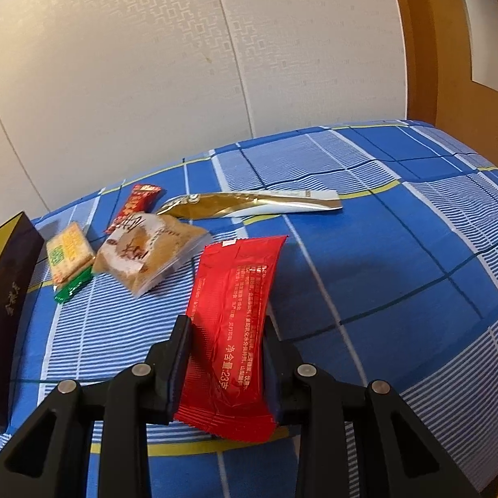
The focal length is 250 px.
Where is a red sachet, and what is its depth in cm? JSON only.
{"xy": [232, 318], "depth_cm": 10.8}
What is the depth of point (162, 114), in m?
0.327
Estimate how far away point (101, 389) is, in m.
0.066
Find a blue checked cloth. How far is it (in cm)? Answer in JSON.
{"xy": [407, 257], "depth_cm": 14.2}
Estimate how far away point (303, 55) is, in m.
0.288
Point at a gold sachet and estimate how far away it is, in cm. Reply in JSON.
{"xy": [252, 204], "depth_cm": 20.6}
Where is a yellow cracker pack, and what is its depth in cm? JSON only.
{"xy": [67, 252], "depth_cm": 21.3}
